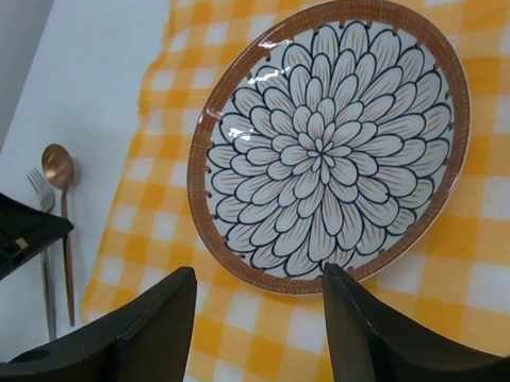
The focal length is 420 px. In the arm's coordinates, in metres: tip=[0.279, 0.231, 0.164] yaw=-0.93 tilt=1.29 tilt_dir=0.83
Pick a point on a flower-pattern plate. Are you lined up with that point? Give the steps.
Flower-pattern plate: at (325, 143)
Spot straight below the gripper: (383, 315)
Gap right in the picture ≈ -0.028 m
Gap up in the picture ≈ 0.122 m
Picture right, in the arm's axes = (cos(yaw), sin(yaw)) = (cos(-0.93), sin(-0.93)) = (0.598, -0.802)
Picture up, in the arm's axes = (-sin(yaw), cos(yaw)) = (0.802, 0.598)
Move = gap right × picture right + gap up × picture up = -0.028 × (0.598, -0.802) + 0.122 × (0.802, 0.598) = (0.081, 0.095) m
Target = tip + move = (0.279, 0.231) + (0.081, 0.095) = (0.360, 0.326) m
Distance to move = √(0.081² + 0.095²) = 0.125 m
Lined up (within 0.02 m)? 0.125 ≥ 0.02, so no
